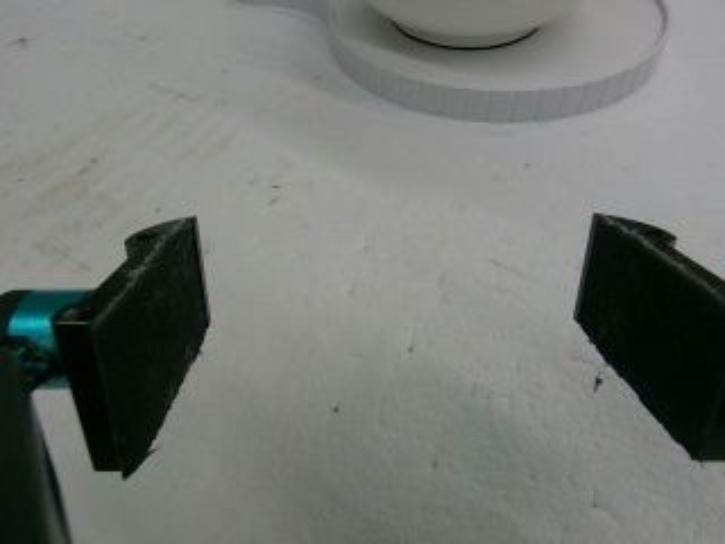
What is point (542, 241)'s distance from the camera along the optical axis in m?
0.167

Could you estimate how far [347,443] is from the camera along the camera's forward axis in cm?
12.7

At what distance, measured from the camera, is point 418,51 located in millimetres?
227

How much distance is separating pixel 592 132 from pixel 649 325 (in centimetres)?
14.2

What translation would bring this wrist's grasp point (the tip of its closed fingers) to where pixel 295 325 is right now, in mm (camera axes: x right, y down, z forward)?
(-27, 10, 37)

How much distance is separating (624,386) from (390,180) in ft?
0.346

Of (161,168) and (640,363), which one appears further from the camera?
(161,168)

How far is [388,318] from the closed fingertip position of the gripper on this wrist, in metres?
0.038

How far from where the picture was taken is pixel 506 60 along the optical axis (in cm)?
21.8

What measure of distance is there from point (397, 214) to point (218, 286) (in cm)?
6.7

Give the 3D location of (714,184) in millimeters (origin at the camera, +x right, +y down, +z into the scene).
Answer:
(128, -32, 180)

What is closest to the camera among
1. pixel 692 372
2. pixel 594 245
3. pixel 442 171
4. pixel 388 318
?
pixel 692 372

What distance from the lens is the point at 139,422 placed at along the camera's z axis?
0.249ft

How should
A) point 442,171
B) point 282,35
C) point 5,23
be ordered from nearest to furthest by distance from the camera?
point 442,171 < point 282,35 < point 5,23

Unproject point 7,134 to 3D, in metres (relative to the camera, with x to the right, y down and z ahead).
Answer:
(-0.164, -0.064, 0.223)

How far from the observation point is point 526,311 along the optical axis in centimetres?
14.9

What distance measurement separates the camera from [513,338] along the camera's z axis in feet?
0.471

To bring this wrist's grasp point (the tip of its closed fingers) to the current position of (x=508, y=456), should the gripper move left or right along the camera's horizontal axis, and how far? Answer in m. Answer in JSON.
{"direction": "right", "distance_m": 0.030}

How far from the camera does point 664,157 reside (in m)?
0.191

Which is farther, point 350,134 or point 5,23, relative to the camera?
point 5,23

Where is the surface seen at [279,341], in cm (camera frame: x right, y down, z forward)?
(-2.5, 2.1, 14.7)

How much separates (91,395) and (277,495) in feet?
0.214

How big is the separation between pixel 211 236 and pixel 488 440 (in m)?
0.113

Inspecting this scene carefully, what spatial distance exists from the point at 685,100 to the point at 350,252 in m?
0.165

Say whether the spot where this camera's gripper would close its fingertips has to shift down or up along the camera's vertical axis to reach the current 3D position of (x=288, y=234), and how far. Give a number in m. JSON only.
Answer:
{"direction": "up", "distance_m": 0.020}

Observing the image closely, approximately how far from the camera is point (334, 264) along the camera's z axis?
16.5 centimetres

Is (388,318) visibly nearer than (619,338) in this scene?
No
